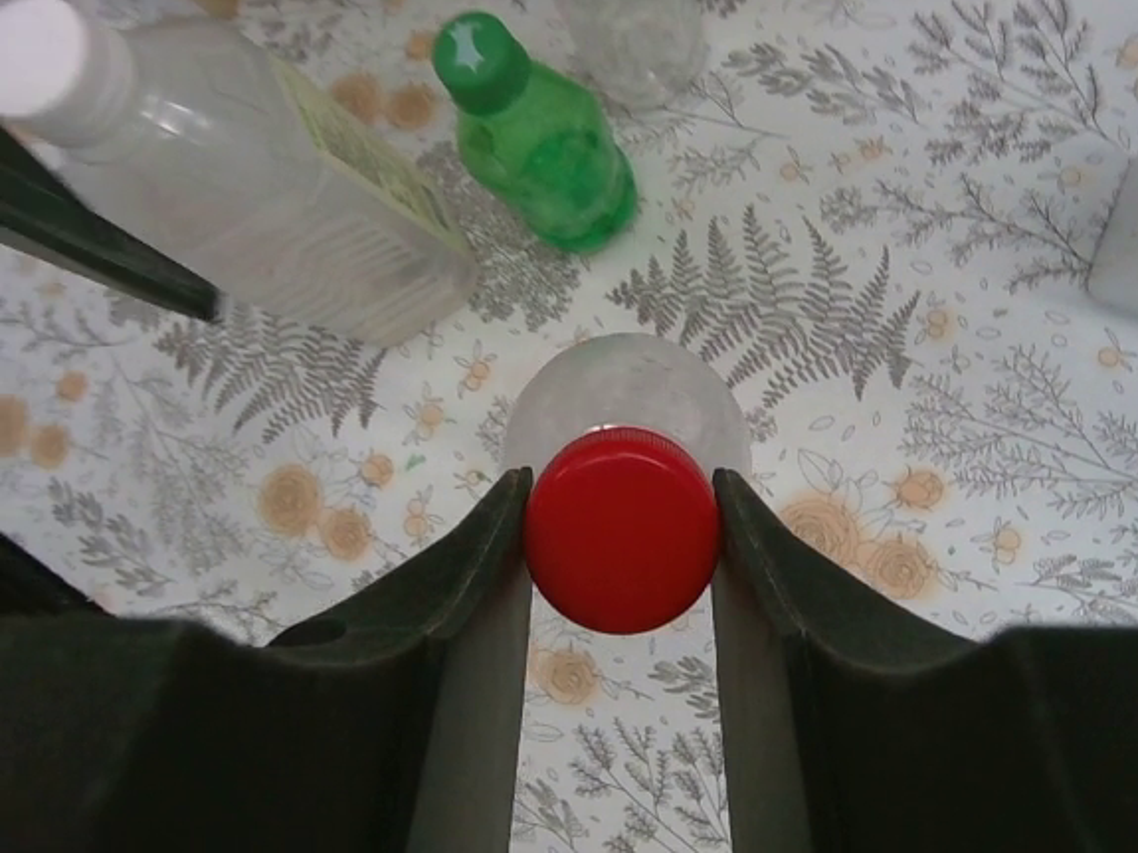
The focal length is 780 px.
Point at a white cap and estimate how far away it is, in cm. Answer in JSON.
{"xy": [68, 70], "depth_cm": 21.9}
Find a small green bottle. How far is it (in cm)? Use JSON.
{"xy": [535, 135], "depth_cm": 30.5}
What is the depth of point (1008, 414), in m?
0.367
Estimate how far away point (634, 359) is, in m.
0.172
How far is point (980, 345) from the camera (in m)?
0.374
